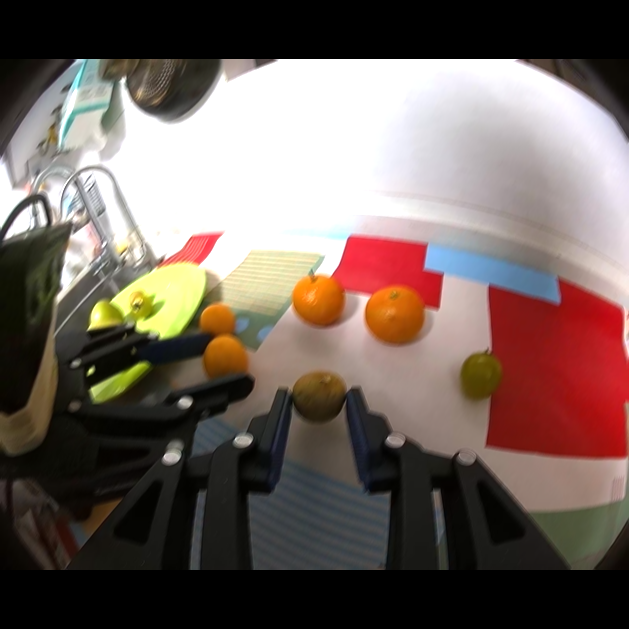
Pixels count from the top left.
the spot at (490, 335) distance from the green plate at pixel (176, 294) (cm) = 32.1
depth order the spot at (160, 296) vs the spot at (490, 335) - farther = spot at (160, 296)
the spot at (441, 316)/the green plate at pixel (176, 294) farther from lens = green plate at pixel (176, 294)
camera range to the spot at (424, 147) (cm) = 16.9
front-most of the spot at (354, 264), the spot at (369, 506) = spot at (369, 506)
